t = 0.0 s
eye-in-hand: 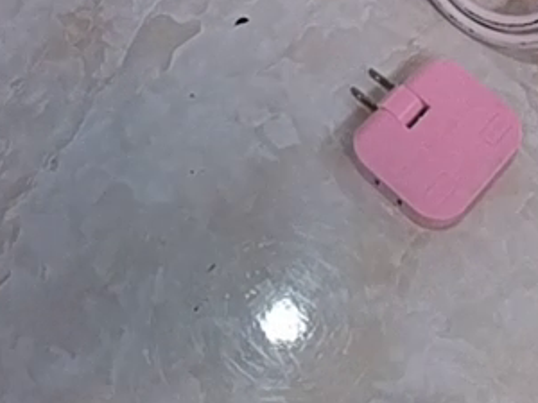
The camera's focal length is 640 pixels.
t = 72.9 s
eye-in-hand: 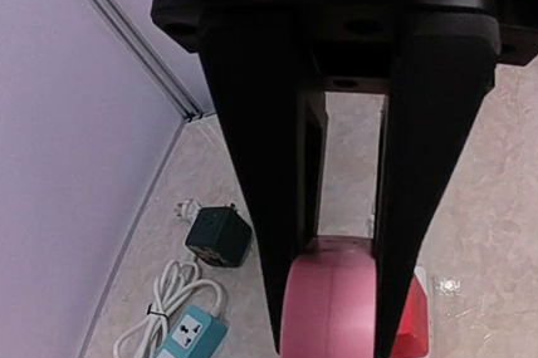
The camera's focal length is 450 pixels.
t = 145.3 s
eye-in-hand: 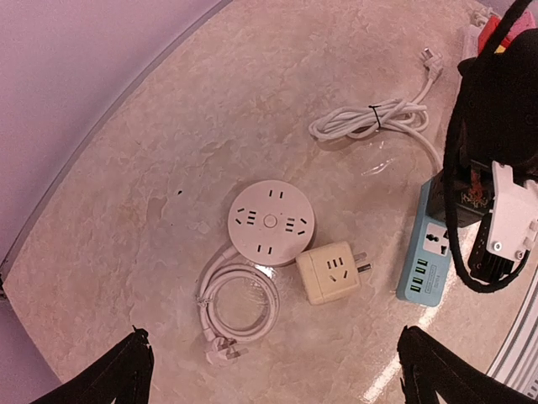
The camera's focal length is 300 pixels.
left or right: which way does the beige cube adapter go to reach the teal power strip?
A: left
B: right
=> B
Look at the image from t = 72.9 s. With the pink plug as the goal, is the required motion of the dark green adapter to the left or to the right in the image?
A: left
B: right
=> B
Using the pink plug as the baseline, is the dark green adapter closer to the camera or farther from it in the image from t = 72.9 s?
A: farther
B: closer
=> A
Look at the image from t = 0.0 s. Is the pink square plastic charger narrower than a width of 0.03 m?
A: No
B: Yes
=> A
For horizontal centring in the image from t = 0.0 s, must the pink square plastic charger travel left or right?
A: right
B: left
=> B
